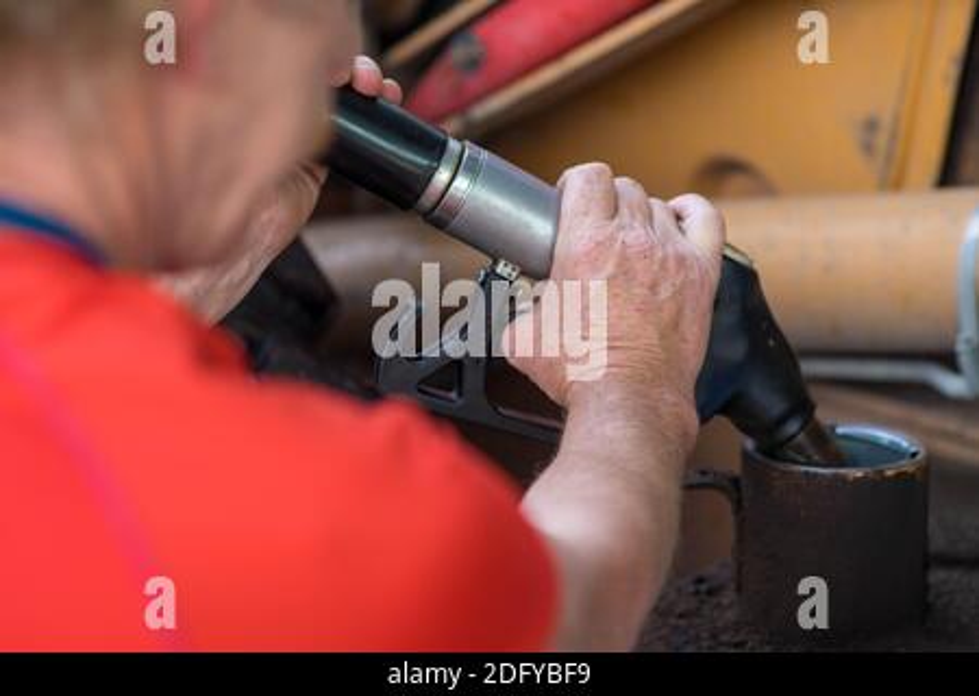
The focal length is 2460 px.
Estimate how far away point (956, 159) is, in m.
1.569
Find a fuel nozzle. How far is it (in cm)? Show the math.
Position in the image: (531, 238)
Edge pixels: (336, 112), (840, 455)
Span in the image = √((840 - 336)² + (455 - 112)²) = 610 px
Physical span ≈ 26.1 cm
Distance from the camera = focal length · physical span / span in the image = 2460 · 26.1 / 610 = 105.3 cm
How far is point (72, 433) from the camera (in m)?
0.769
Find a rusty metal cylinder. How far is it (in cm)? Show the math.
Position in the image: (834, 540)
Edge pixels: (766, 631), (908, 438)
Span in the image = √((908 - 766)² + (631 - 438)²) = 240 px
Physical span ≈ 11.8 cm
Distance from the camera = focal length · physical span / span in the image = 2460 · 11.8 / 240 = 121.0 cm
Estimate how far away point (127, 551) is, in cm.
77.4
